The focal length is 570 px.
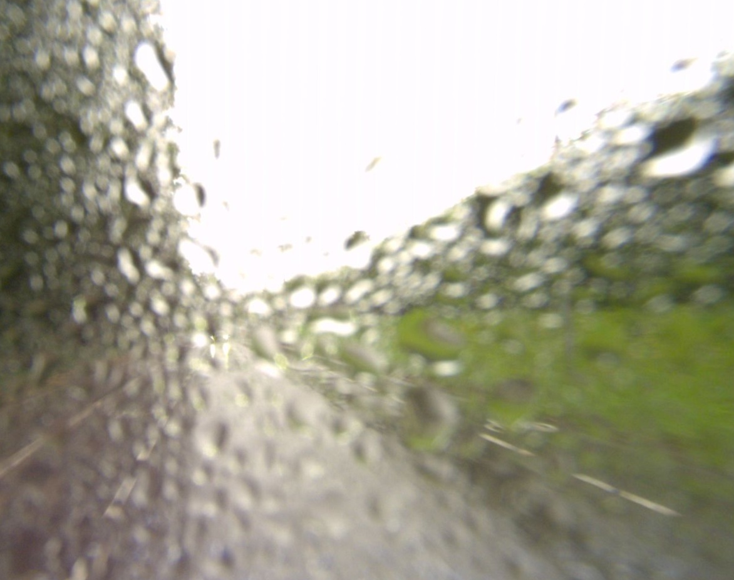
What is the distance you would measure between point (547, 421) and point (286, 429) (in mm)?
3718

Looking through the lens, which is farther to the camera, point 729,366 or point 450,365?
point 450,365

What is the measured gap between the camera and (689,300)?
39.9ft

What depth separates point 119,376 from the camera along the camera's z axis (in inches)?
640

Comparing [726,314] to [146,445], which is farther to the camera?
[726,314]

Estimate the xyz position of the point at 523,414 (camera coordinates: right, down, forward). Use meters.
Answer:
(2.23, 1.97, 9.76)

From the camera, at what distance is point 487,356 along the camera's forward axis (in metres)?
13.8

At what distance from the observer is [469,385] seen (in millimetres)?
11828

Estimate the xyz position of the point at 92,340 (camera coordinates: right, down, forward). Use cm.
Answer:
(-1061, 189, 1999)

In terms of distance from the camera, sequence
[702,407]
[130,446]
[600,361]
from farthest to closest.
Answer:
[600,361] > [702,407] > [130,446]

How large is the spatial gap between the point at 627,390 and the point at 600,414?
1.13 metres

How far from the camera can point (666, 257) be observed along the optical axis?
1203 cm

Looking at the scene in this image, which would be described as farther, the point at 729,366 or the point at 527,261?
the point at 527,261

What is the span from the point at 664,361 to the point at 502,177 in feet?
31.3

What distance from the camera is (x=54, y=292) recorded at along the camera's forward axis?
13.2 m

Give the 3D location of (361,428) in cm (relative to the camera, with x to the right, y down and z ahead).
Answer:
(-18, 209, 873)

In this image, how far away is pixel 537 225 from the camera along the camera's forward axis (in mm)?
15499

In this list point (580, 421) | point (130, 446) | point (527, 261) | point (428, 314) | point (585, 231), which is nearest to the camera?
point (130, 446)

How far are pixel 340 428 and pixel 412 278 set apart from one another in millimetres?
15375

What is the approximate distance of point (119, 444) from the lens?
7372mm

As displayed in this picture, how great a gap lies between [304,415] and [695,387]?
5352mm

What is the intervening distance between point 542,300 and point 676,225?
4353 mm

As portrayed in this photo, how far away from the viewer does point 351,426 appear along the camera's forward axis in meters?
8.93
